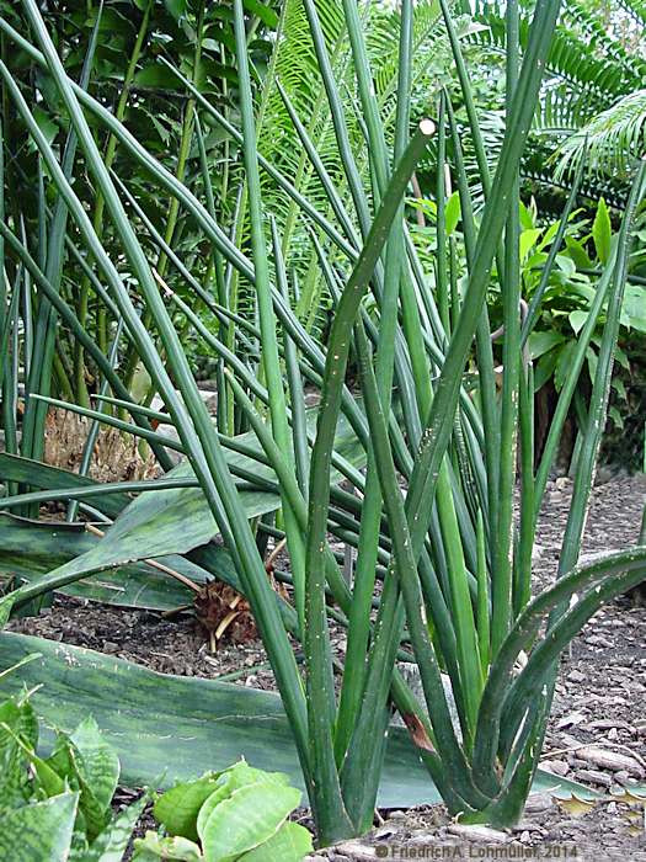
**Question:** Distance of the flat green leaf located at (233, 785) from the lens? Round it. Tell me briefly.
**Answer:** 47 inches, roughly.

